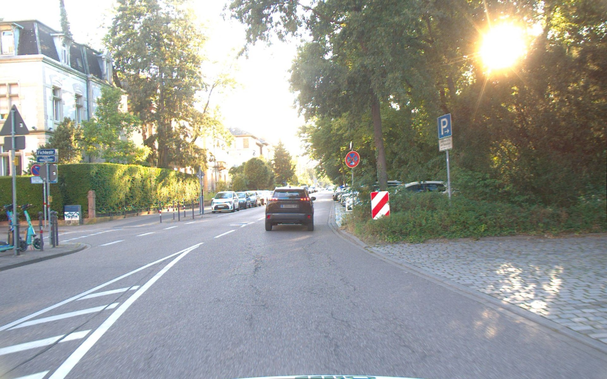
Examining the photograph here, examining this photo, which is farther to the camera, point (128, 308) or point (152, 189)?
point (152, 189)

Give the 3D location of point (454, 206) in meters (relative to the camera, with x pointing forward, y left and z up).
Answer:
(14.04, -4.02, -0.53)

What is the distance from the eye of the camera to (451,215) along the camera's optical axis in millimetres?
13982

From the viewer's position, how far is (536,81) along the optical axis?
1393 cm

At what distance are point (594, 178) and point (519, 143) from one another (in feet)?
6.96

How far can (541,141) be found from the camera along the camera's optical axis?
13.7m

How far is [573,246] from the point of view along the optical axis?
38.1 feet

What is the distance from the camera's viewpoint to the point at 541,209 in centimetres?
1387

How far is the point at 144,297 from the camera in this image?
7223 millimetres

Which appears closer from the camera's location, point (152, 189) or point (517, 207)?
point (517, 207)

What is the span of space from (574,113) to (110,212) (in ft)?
83.4

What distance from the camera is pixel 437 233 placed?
45.1 ft

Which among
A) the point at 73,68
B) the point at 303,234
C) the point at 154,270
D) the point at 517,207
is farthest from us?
the point at 73,68

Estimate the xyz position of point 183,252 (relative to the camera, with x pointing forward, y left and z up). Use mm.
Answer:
(12338, 3023, -1529)

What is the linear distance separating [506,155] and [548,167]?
145 centimetres

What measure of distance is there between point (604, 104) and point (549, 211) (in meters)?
2.97

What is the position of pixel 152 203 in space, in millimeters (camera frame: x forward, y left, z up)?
(37222, 11381, -1180)

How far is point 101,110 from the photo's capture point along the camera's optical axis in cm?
3876

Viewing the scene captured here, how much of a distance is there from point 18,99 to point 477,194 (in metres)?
32.3

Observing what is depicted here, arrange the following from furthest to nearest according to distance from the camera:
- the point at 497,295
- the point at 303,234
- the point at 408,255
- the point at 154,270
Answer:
the point at 303,234 → the point at 408,255 → the point at 154,270 → the point at 497,295

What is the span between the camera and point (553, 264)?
9475mm

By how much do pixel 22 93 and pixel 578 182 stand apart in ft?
112

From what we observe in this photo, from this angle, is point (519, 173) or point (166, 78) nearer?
point (519, 173)
